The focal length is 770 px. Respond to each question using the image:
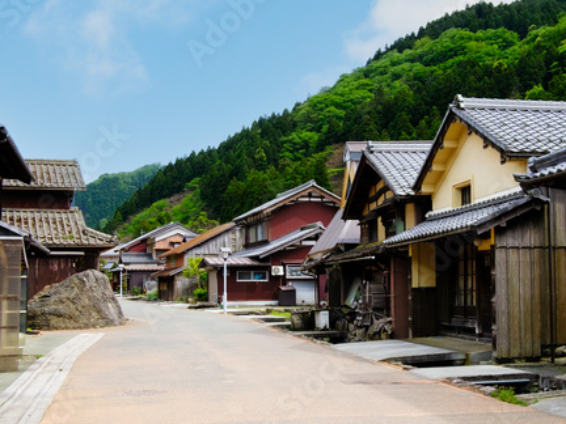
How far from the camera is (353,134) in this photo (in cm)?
5833

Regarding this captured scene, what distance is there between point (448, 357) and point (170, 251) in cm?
5898

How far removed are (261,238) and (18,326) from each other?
41.2 m

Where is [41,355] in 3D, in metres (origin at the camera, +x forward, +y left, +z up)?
(18.39, 5.60, -3.37)

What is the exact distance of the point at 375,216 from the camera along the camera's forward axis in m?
26.7

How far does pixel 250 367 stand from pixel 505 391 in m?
5.78

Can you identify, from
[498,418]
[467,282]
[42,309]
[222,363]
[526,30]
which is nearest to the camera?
[498,418]

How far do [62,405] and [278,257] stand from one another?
3838cm

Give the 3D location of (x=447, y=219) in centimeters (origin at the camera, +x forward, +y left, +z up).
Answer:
(1969, -425, -20)

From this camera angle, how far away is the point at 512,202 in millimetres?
15707

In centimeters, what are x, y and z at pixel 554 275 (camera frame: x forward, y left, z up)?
(1467, -529, -124)

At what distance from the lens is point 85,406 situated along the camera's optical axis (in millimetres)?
10578

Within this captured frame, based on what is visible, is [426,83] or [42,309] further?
[426,83]

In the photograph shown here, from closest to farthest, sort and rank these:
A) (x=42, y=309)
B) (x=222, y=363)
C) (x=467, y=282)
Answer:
(x=222, y=363), (x=467, y=282), (x=42, y=309)

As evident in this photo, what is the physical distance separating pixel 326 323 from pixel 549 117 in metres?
11.2

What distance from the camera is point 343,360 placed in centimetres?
1650

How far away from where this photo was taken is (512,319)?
14.3 meters

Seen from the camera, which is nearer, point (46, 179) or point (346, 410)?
point (346, 410)

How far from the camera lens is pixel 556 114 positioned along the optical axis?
62.8 feet

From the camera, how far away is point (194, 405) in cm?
1038

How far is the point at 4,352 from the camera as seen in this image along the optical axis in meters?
14.8

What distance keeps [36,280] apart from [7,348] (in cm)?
1836

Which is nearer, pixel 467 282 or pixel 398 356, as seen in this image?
pixel 398 356
